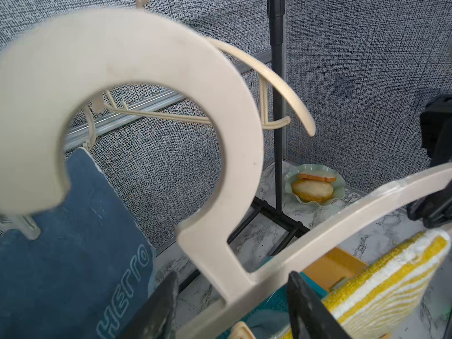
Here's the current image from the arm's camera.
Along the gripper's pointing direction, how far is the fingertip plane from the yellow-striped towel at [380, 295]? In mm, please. 21
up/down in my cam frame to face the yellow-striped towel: down
